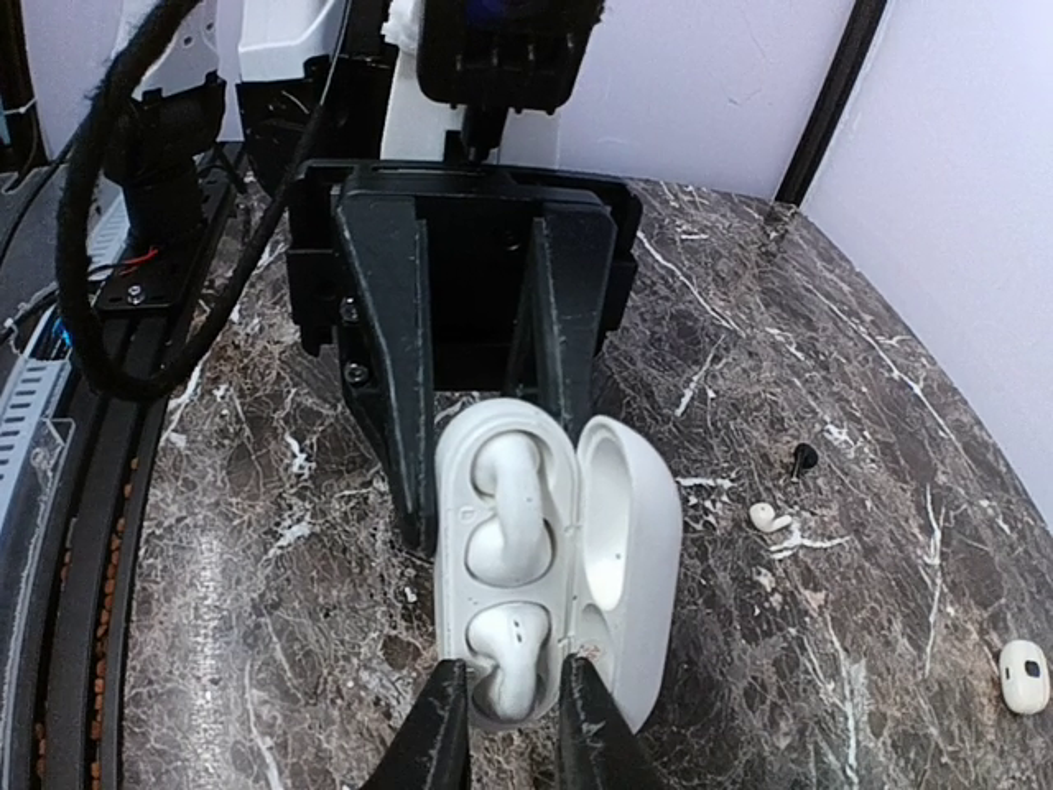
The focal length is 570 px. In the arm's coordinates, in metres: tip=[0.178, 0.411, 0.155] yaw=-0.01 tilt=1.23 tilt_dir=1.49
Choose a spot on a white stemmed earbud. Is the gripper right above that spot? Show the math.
White stemmed earbud: pixel (510, 632)
Going straight down, the gripper lands at: (512, 683)
Offset right in the picture ≈ -0.002 m
Offset up in the picture ≈ 0.007 m
Picture right, in the arm's axes = (cos(yaw), sin(yaw)) = (cos(-0.01), sin(-0.01)) = (1.000, -0.010)
Picture up, in the arm's axes = (-sin(yaw), cos(yaw)) = (0.010, 1.000)
Move = offset right × picture right + offset up × picture up = -0.002 × (1.000, -0.010) + 0.007 × (0.010, 1.000) = (-0.002, 0.007) m
Target = tip + move = (0.178, 0.411) + (-0.002, 0.007) = (0.176, 0.418) m
Length of the move = √((-0.002)² + 0.007²) = 0.007 m
Lined up (within 0.02 m)? 0.007 < 0.02, so yes
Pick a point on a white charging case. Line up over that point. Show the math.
White charging case: pixel (604, 591)
Going straight down, the gripper lands at: (512, 683)
Offset right in the picture ≈ 0.010 m
Offset up in the picture ≈ 0.008 m
Picture right, in the arm's axes = (cos(yaw), sin(yaw)) = (cos(-0.01), sin(-0.01)) = (1.000, -0.010)
Picture up, in the arm's axes = (-sin(yaw), cos(yaw)) = (0.010, 1.000)
Move = offset right × picture right + offset up × picture up = 0.010 × (1.000, -0.010) + 0.008 × (0.010, 1.000) = (0.010, 0.008) m
Target = tip + move = (0.178, 0.411) + (0.010, 0.008) = (0.188, 0.419) m
Length of the move = √(0.010² + 0.008²) = 0.013 m
Already lined up (within 0.02 m)? 0.013 < 0.02, so yes
